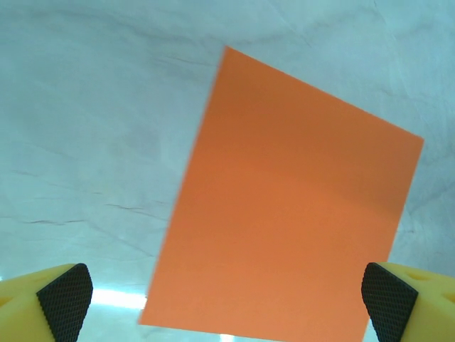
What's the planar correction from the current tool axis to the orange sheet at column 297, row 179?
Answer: Move the gripper 5.4cm to the right and 2.3cm down.
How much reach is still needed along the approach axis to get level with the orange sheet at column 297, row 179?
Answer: 11.5cm along the approach axis.
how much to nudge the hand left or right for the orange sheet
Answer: Approximately 5.4cm to the right.
